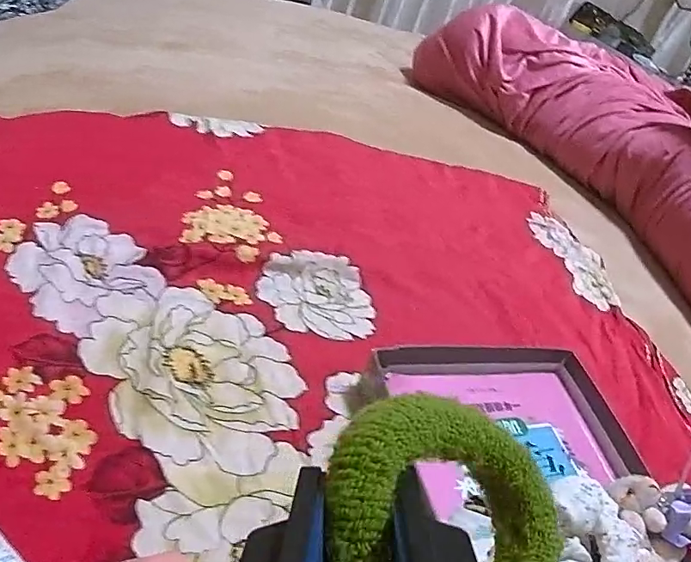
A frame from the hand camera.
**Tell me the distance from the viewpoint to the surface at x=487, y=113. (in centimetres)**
109.4 centimetres

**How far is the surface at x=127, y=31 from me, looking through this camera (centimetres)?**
93.3 centimetres

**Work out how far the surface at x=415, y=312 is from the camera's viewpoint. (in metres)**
0.509 metres

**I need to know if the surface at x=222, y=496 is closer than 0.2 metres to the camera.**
No

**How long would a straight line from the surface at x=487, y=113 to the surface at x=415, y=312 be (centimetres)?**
75.1 centimetres

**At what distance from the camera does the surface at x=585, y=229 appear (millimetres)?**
828 millimetres

